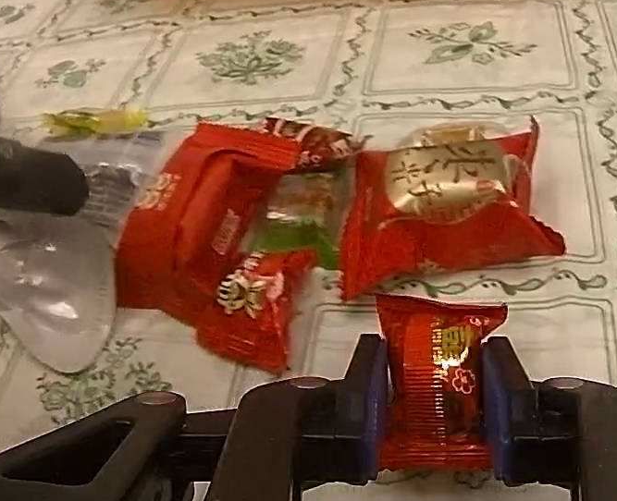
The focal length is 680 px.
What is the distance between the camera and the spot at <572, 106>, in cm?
Approx. 23.5 cm
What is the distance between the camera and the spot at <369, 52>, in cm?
Approx. 28.5 cm
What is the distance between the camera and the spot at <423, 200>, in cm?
Approx. 18.1 cm
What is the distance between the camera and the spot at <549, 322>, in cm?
Approx. 17.7 cm
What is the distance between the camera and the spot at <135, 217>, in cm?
Approx. 20.6 cm
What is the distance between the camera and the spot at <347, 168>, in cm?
Approx. 22.0 cm
